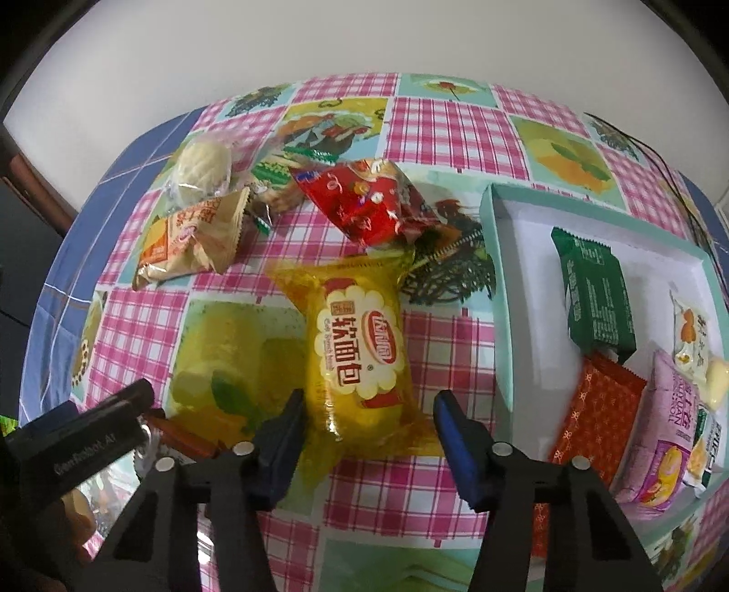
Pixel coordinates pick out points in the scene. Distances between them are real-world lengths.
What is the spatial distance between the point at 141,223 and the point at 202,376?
0.679 ft

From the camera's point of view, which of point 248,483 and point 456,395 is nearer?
point 248,483

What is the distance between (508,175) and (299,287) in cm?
18.6

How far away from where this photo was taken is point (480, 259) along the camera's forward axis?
161 mm

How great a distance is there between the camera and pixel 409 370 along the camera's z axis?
0.358 feet

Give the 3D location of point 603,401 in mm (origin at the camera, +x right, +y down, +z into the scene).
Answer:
(128, 44, 109)

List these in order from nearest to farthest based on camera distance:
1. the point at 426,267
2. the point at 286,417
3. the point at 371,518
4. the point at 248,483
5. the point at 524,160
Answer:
the point at 248,483
the point at 286,417
the point at 371,518
the point at 426,267
the point at 524,160

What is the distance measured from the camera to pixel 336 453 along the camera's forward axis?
0.103m

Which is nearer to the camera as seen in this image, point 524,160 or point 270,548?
point 270,548

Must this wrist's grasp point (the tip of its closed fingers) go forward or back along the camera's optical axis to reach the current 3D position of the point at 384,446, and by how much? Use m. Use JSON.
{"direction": "back", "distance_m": 0.023}

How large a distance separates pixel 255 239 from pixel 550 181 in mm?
240

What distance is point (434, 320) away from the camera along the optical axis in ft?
0.494

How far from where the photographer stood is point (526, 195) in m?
0.147

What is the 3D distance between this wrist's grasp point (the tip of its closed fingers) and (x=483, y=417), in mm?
59

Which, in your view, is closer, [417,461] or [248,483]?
[248,483]

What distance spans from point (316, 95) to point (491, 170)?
0.737ft

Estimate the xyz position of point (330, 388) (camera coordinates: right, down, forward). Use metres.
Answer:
(-0.014, 0.024, 0.096)

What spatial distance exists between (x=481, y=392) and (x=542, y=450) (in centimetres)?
4.9

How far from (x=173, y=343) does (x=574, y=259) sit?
262 millimetres

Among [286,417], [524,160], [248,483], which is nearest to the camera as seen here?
[248,483]

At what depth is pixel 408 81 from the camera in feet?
0.803

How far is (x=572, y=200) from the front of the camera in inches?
5.52

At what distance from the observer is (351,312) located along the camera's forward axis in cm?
10.3

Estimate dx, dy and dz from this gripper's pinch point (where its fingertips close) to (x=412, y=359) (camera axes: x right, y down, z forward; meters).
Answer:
(0.021, -0.016, 0.015)

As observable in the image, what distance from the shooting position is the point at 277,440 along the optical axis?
81 mm

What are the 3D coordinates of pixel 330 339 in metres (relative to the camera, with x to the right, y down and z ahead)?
(-0.014, 0.007, 0.099)

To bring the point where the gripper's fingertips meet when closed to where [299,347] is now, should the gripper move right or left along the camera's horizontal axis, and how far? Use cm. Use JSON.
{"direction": "left", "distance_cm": 4.0}
